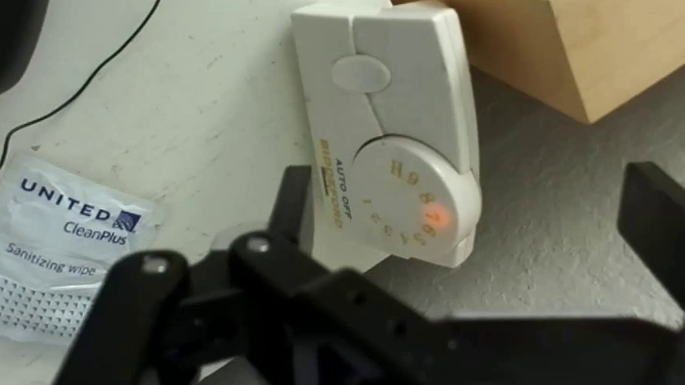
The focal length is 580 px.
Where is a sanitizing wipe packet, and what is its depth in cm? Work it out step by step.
Position in the image: (62, 224)
Edge pixels: (9, 338), (91, 182)
Apparent span = sqrt((91 - 9)**2 + (338 - 182)**2) = 176 px
Real span ~ 7.7 cm
Depth = focal length * real span / apparent span = 580 * 7.7 / 176 = 25.4 cm
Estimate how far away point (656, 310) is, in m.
0.27
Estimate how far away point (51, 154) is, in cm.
23.1
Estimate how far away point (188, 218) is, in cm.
26.0
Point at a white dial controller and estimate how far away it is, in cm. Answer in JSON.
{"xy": [385, 72], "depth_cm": 20.9}
